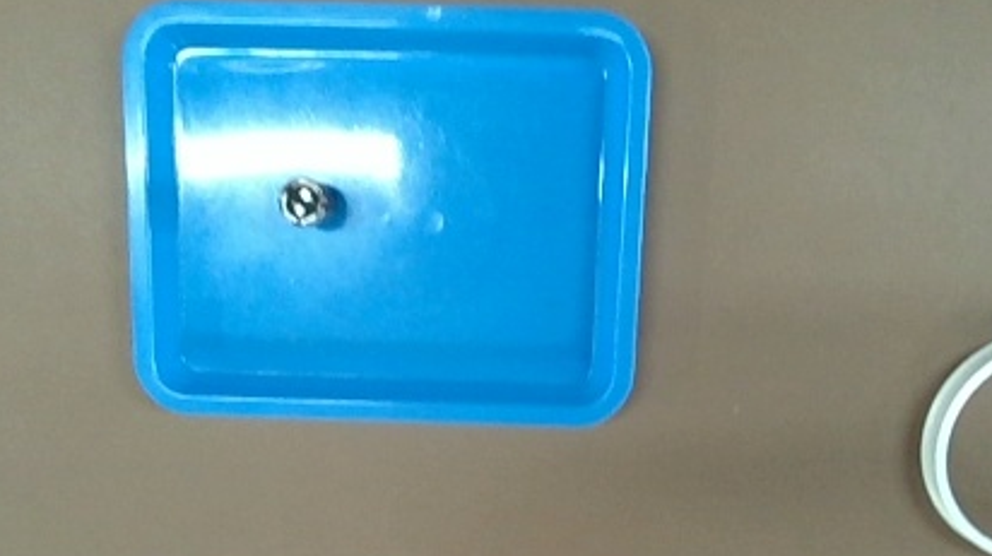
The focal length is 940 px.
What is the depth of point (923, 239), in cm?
62.9
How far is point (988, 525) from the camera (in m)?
0.67
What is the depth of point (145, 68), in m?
0.58
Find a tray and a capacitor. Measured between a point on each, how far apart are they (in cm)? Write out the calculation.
Tray: pixel (615, 220), depth ≈ 61.3 cm
Capacitor: pixel (304, 200), depth ≈ 58.1 cm
Difference across the image ≈ 19.8 cm
Depth difference = 61.3 - 58.1 = 3.2 cm
Distance = sqrt(difference across the image^2 + depth difference^2) = sqrt(19.8^2 + 3.2^2) = 20.1 cm
